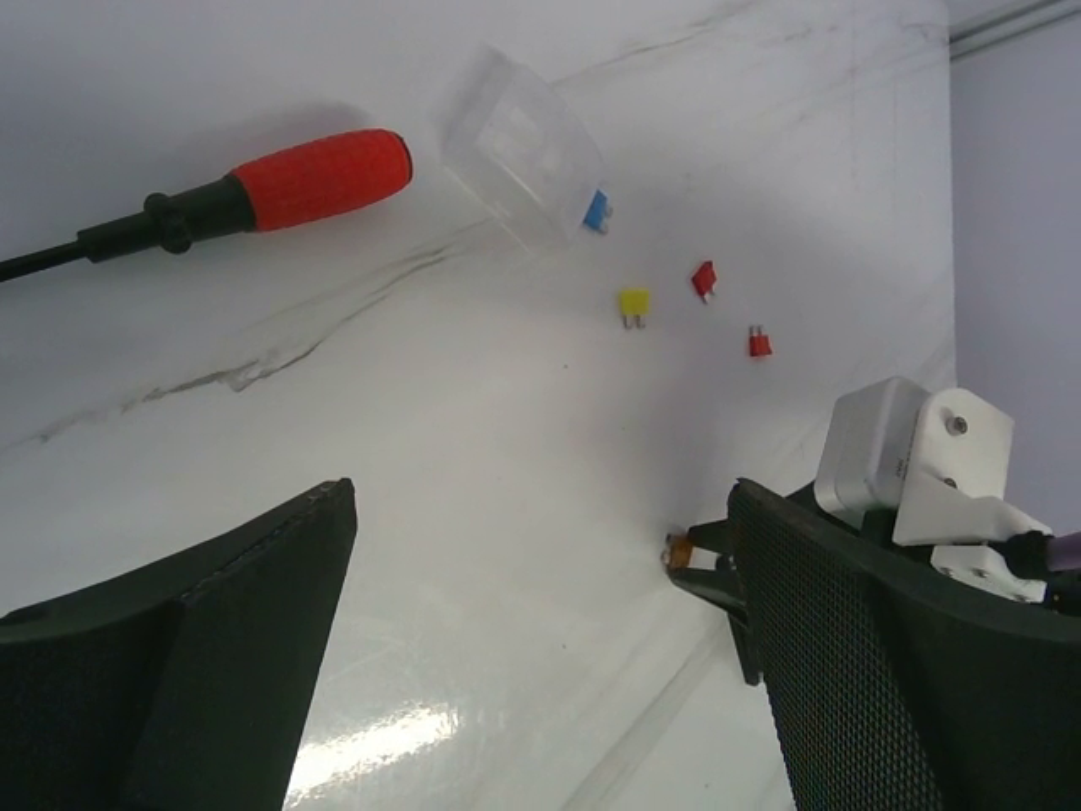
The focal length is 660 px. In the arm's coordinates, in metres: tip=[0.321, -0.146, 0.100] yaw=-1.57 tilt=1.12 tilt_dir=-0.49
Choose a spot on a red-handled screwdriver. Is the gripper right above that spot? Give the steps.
Red-handled screwdriver: at (331, 176)
Spot straight below the gripper: (325, 471)
Offset right in the picture ≈ -0.009 m
Offset up in the picture ≈ 0.090 m
Picture right, in the arm's axes = (cos(yaw), sin(yaw)) = (cos(-1.57), sin(-1.57)) = (0.001, -1.000)
Picture up, in the arm's axes = (-sin(yaw), cos(yaw)) = (1.000, 0.001)
Move = offset right × picture right + offset up × picture up = -0.009 × (0.001, -1.000) + 0.090 × (1.000, 0.001) = (0.090, 0.009) m
Goal = tip + move = (0.321, -0.146) + (0.090, 0.009) = (0.411, -0.137) m
Length of the move = √(0.090² + 0.009²) = 0.090 m
Lined up (within 0.02 m)? 0.090 ≥ 0.02, so no
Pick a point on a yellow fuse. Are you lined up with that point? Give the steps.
Yellow fuse: at (635, 296)
Spot straight below the gripper: (325, 471)
Offset right in the picture ≈ 0.158 m
Offset up in the picture ≈ 0.080 m
Picture right, in the arm's axes = (cos(yaw), sin(yaw)) = (cos(-1.57), sin(-1.57)) = (0.001, -1.000)
Picture up, in the arm's axes = (-sin(yaw), cos(yaw)) = (1.000, 0.001)
Move = offset right × picture right + offset up × picture up = 0.158 × (0.001, -1.000) + 0.080 × (1.000, 0.001) = (0.080, -0.158) m
Goal = tip + move = (0.321, -0.146) + (0.080, -0.158) = (0.401, -0.304) m
Length of the move = √(0.080² + (-0.158)²) = 0.177 m
Lined up (within 0.02 m)? 0.177 ≥ 0.02, so no
